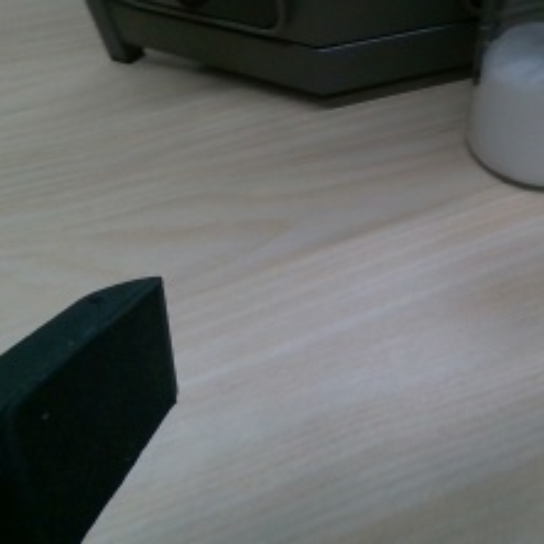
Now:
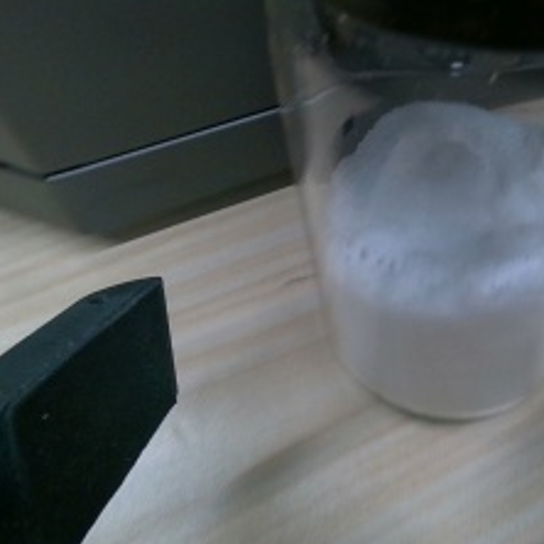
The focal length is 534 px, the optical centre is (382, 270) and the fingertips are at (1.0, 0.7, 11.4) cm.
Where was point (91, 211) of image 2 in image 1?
[335, 76]
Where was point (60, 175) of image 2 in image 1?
[325, 49]
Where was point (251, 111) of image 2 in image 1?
[436, 23]
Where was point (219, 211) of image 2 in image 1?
[398, 94]
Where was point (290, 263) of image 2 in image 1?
[441, 121]
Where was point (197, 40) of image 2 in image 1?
out of view
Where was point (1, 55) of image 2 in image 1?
out of view
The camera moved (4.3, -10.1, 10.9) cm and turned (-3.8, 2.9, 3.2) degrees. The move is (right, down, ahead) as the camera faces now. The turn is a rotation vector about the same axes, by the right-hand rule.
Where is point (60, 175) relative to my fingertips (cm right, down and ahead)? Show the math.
Same point in image 1: (325, 49)
Lens distortion: small
With the camera's turn undone = (325, 49) rotated by (3.8, -2.9, -3.2) degrees = (282, 9)
Parallax in x = 282 - 60 = 222 px
Pixels from centre = 282 - 382 = -100 px
Depth = (focal length * move right - pixels from centre * move ahead) / parallax = (534 * 4.3 - (-100) * 10.9) / 222 = (2296.2 - (-1090)) / 222 = 3386.2 / 222 = 15.3 cm
Right of the camera = (x - centre x) * depth / focal length = (60 - 382) * 15.3 / 534 = -9.2 cm
Down from the camera = (y - centre y) * depth / focal length = (175 - 270) * 15.3 / 534 = -2.7 cm
Offset = (right, down, depth) - fingertips = (-9.2, -2.7, 15.3) - (1.0, 0.7, 11.4) = (-10.2, -3.4, 3.9) cm
Would the fingertips close on that exact spot? no
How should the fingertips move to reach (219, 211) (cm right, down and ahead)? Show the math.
Same point in image 1: (398, 94)
Lens distortion: small
With the camera's turn undone = (398, 94) rotated by (3.8, -2.9, -3.2) degrees = (360, 54)
Parallax in y = 54 - 211 = -157 px
Pixels from centre = 54 - 270 = -216 px
Depth = (focal length * move down - pixels from centre * move ahead) / parallax = (534 * (-10.1) - (-216) * 10.9) / (-157) = (-5393.4 - (-2354.4)) / (-157) = -3039 / (-157) = 19.4 cm
Right of the camera = (x - centre x) * depth / focal length = (219 - 382) * 19.4 / 534 = -5.9 cm
Down from the camera = (y - centre y) * depth / focal length = (211 - 270) * 19.4 / 534 = -2.1 cm
Offset = (right, down, depth) - fingertips = (-5.9, -2.1, 19.4) - (1.0, 0.7, 11.4) = (-6.9, -2.8, 8.0) cm
Would the fingertips close on that exact spot? no
